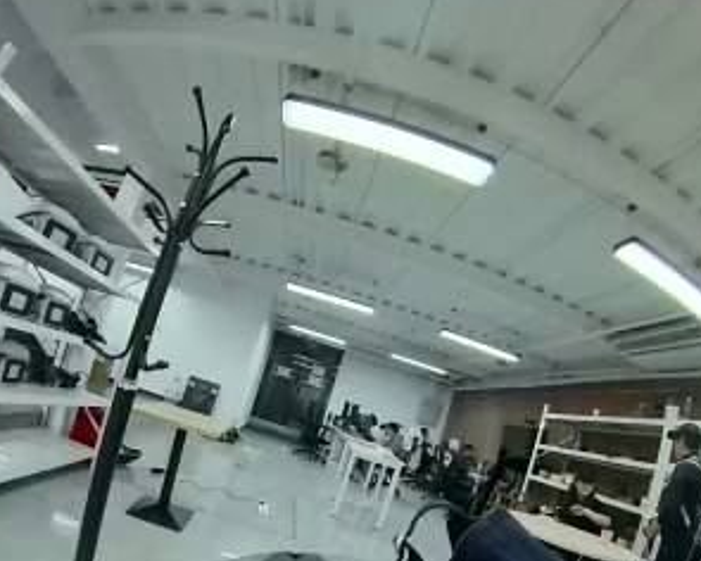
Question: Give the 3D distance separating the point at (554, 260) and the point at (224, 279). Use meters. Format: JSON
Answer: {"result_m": 4.510}

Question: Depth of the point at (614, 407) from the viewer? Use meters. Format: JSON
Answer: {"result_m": 4.130}

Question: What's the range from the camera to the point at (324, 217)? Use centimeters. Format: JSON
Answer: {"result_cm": 368.3}

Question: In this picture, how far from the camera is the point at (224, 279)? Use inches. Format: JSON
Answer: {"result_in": 219.7}

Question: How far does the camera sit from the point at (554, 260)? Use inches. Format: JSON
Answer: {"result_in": 125.0}

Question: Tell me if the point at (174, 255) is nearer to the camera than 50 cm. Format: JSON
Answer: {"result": false}

